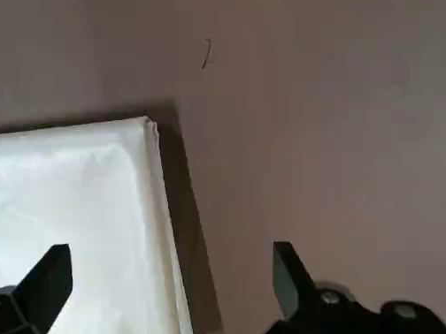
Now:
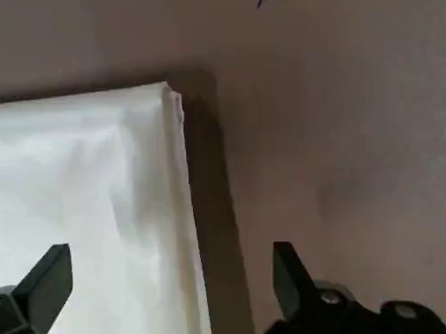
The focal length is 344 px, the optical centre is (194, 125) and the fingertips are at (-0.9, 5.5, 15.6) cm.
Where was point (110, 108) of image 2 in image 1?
[110, 132]
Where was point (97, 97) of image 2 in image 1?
[101, 125]
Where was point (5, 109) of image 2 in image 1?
[43, 133]
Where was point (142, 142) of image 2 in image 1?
[132, 156]
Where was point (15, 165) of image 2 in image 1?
[48, 171]
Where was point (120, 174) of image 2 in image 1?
[117, 180]
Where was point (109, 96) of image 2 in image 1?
[109, 125]
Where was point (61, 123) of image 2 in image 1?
[80, 142]
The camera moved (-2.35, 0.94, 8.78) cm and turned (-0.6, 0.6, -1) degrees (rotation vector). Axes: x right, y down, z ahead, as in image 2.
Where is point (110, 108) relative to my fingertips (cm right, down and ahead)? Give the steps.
Match in image 1: (110, 132)
Lens distortion: small
With the camera's turn undone = (110, 132) rotated by (0.6, -0.6, 1) degrees = (106, 127)
Shift in y = 127 - 108 = 19 px
Pixels from centre = 127 - 125 = 2 px
Depth = (focal length * move down - pixels from centre * move ahead) / shift = (344 * 0.94 - 2 * 8.78) / 19 = (323.36 - 17.56) / 19 = 305.8 / 19 = 16.1 cm
Right of the camera = (x - centre x) * depth / focal length = (110 - 194) * 16.1 / 344 = -3.9 cm
Down from the camera = (y - centre y) * depth / focal length = (108 - 125) * 16.1 / 344 = -0.8 cm
Offset = (right, down, depth) - fingertips = (-3.9, -0.8, 16.1) - (-0.9, 5.5, 15.6) = (-3.0, -6.3, 0.5) cm
Between the fingers? no
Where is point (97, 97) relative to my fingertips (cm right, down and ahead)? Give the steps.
Match in image 1: (101, 125)
Lens distortion: small
With the camera's turn undone = (101, 125) rotated by (0.6, -0.6, 1) degrees = (97, 120)
Shift in y = 120 - 97 = 23 px
Pixels from centre = 120 - 125 = -5 px
Depth = (focal length * move down - pixels from centre * move ahead) / shift = (344 * 0.94 - (-5) * 8.78) / 23 = (323.36 - (-43.9)) / 23 = 367.26 / 23 = 16.0 cm
Right of the camera = (x - centre x) * depth / focal length = (97 - 194) * 16.0 / 344 = -4.5 cm
Down from the camera = (y - centre y) * depth / focal length = (97 - 125) * 16.0 / 344 = -1.3 cm
Offset = (right, down, depth) - fingertips = (-4.5, -1.3, 16.0) - (-0.9, 5.5, 15.6) = (-3.6, -6.8, 0.4) cm
Between the fingers? no
